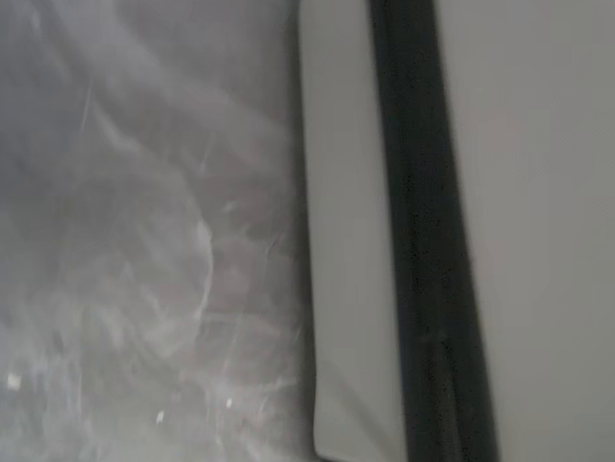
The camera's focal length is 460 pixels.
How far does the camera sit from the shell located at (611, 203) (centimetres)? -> 14.7cm
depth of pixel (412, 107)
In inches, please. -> 8.2in
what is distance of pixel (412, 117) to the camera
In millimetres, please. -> 208mm
